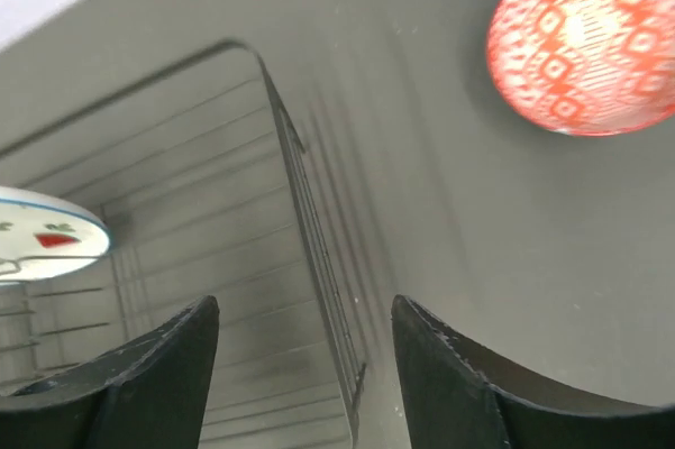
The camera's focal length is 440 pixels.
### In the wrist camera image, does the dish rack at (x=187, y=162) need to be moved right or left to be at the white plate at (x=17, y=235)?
left

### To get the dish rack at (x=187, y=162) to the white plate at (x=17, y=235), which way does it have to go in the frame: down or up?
down

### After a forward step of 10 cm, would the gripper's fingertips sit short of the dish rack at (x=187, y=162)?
yes

